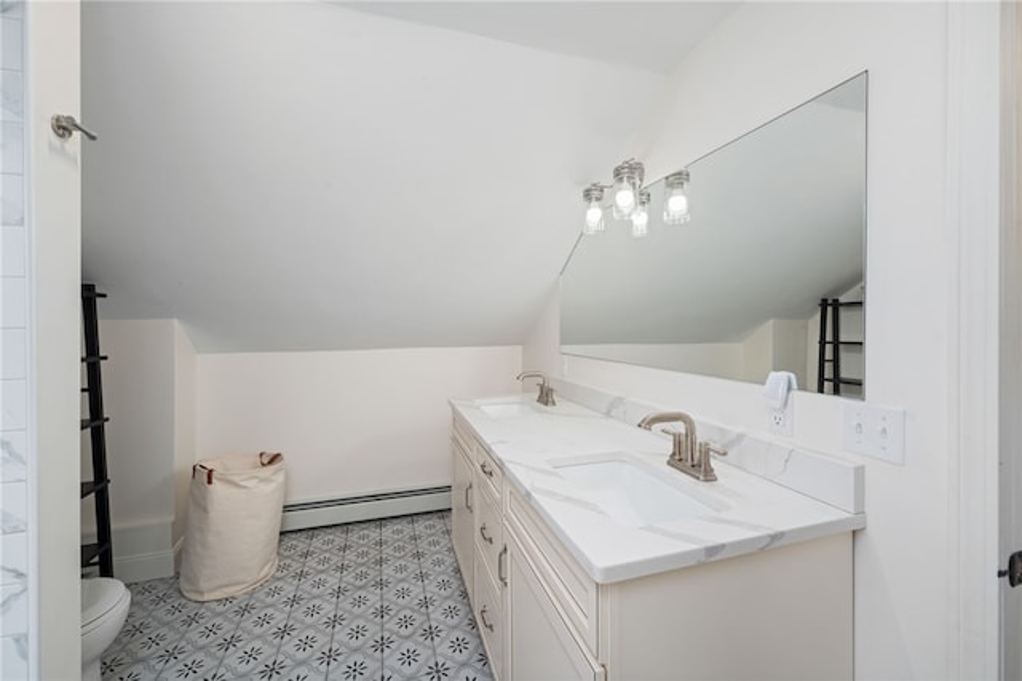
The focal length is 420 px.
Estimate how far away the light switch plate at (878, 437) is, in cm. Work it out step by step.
Endpoints: (875, 404), (875, 459)
Physical size ≈ 12.0 cm
Apparent size = 459 - 404 = 55 px
Distance from the camera = focal length × physical size / apparent size = 420 × 12.0 / 55 = 91.6 cm
